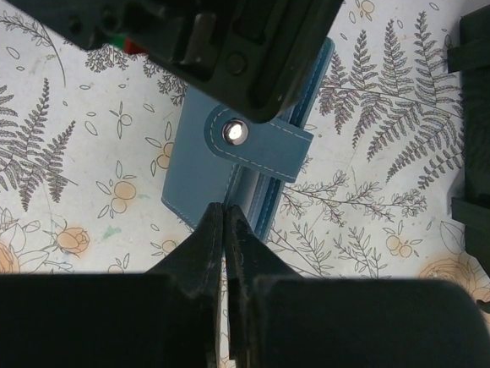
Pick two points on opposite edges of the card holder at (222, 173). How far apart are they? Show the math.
Physical span ≈ 5.8 cm
Edge pixels: (182, 114), (309, 145)
Apparent span = sqrt((309 - 182)^2 + (145 - 114)^2) = 131 px
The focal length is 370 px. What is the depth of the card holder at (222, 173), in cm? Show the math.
Distance = focal length * physical span / apparent span = 370 * 5.8 / 131 = 16.4 cm
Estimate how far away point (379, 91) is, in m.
0.22
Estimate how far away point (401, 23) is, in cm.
21.5
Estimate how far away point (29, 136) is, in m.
0.21
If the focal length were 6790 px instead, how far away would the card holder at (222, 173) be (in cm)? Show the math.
Distance = focal length * physical span / apparent span = 6790 * 5.8 / 131 = 300.6 cm
